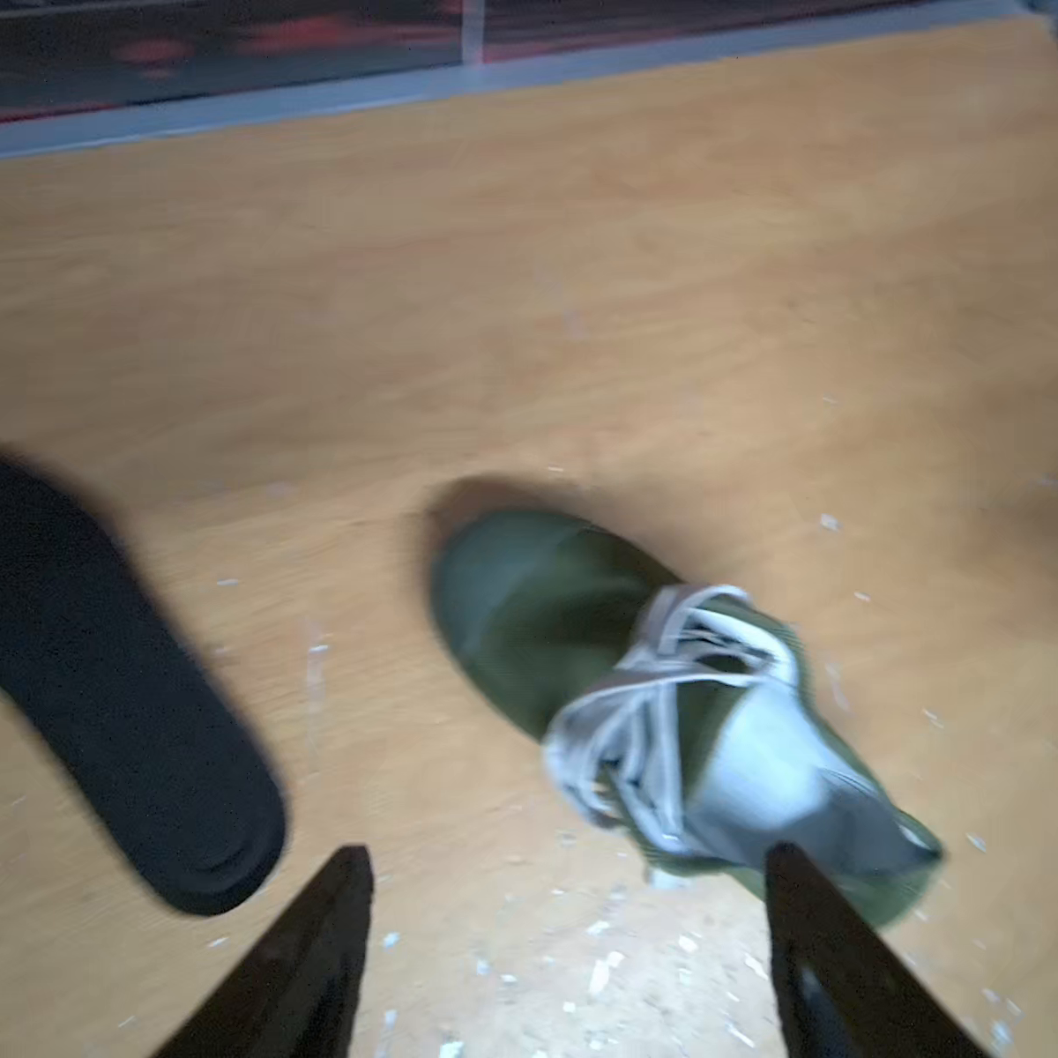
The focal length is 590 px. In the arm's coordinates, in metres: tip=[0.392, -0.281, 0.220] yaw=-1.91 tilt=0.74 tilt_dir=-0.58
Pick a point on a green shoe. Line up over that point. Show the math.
Green shoe: at (654, 681)
Going straight down, the gripper lands at: (463, 750)
Error right in the image ≈ 0.062 m
Error up in the image ≈ 0.029 m
Image right, in the arm's axes = (cos(yaw), sin(yaw)) = (cos(-1.91), sin(-1.91)) = (-0.333, -0.943)
Image up, in the arm's axes = (-sin(yaw), cos(yaw)) = (0.943, -0.333)
Move = error right × image right + error up × image up = 0.062 × (-0.333, -0.943) + 0.029 × (0.943, -0.333) = (0.007, -0.068) m
Target = tip + move = (0.392, -0.281) + (0.007, -0.068) = (0.399, -0.349) m
Length of the move = √(0.007² + (-0.068)²) = 0.068 m
Already lined up (within 0.02 m)? 0.068 ≥ 0.02, so no
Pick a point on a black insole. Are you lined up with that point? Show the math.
Black insole: at (37, 600)
Going straight down, the gripper lands at: (463, 750)
Error right in the image ≈ -0.195 m
Error up in the image ≈ 0.065 m
Image right, in the arm's axes = (cos(yaw), sin(yaw)) = (cos(-1.91), sin(-1.91)) = (-0.333, -0.943)
Image up, in the arm's axes = (-sin(yaw), cos(yaw)) = (0.943, -0.333)
Move = error right × image right + error up × image up = -0.195 × (-0.333, -0.943) + 0.065 × (0.943, -0.333) = (0.126, 0.162) m
Target = tip + move = (0.392, -0.281) + (0.126, 0.162) = (0.518, -0.119) m
Length of the move = √(0.126² + 0.162²) = 0.205 m
Lined up (within 0.02 m)? 0.205 ≥ 0.02, so no
